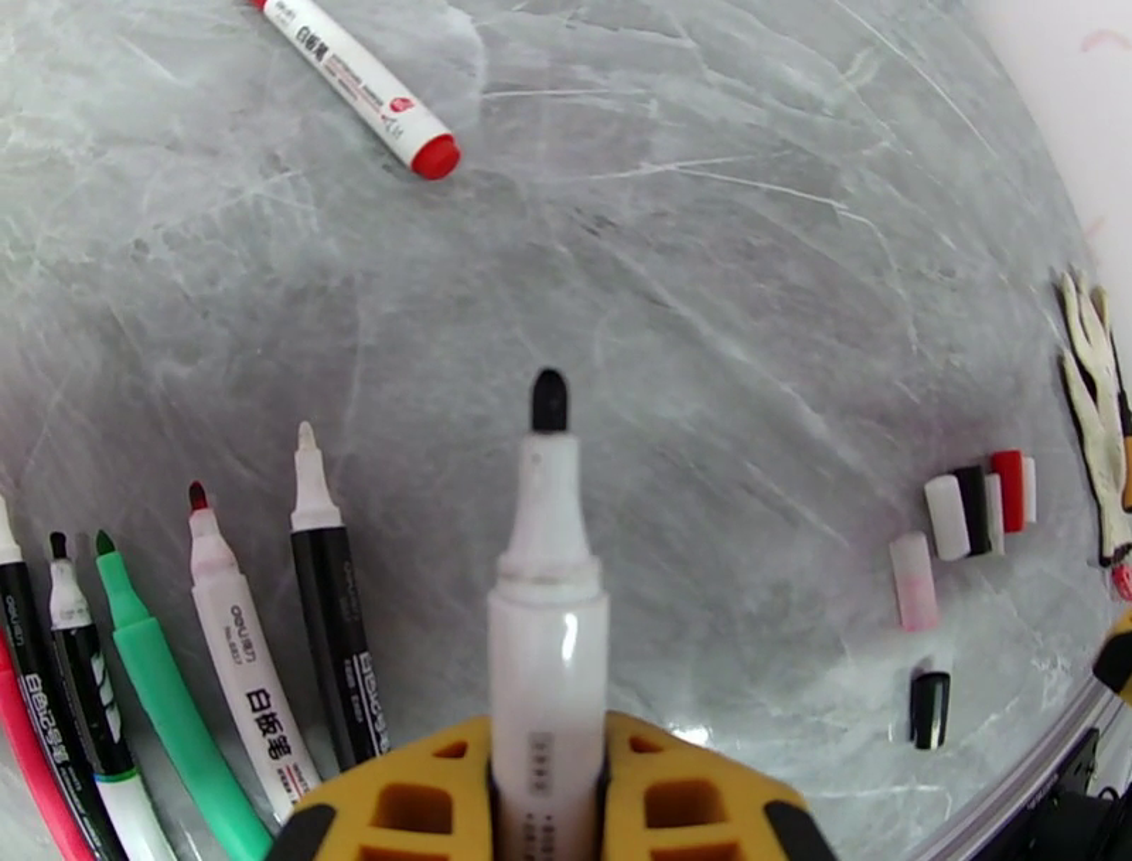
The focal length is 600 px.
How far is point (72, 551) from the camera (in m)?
0.12
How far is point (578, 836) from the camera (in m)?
0.07
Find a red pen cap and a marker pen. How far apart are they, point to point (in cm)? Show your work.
Red pen cap: pixel (1008, 465), depth ≈ 21.0 cm
Marker pen: pixel (548, 605), depth ≈ 6.3 cm
Difference in the image plane ≈ 21.1 cm
Depth difference = 21.0 − 6.3 = 14.7 cm
Straight-line distance = √(difference in the image plane² + depth difference²) = √(21.1² + 14.7²) = 25.7 cm
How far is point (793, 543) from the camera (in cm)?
18.1
